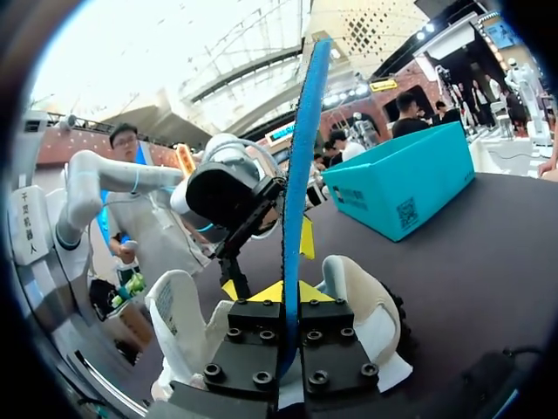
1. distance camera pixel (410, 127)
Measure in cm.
around 119.1 cm
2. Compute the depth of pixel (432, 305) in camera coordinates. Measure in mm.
around 136 mm
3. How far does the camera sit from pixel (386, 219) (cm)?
around 28.4 cm
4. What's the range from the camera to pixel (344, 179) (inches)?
around 15.7 in
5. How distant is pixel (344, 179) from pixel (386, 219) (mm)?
around 150 mm
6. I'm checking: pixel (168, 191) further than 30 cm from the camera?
yes
